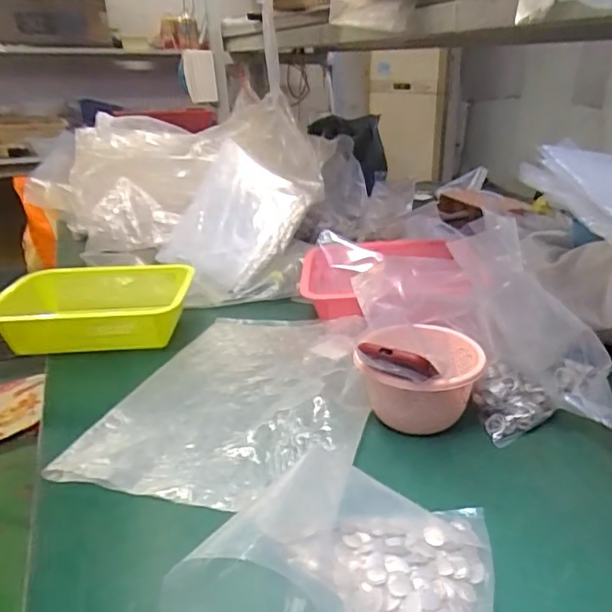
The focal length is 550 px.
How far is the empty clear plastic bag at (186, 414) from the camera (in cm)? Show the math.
Edge pixels: (61, 453), (356, 449)
Actual size: about 37.6 cm
Size in pixels = sqrt((356 - 61)^2 + (453 - 449)^2) = 295 px
Depth = focal length * actual size / size in pixels = 550 * 37.6 / 295 = 70.1 cm
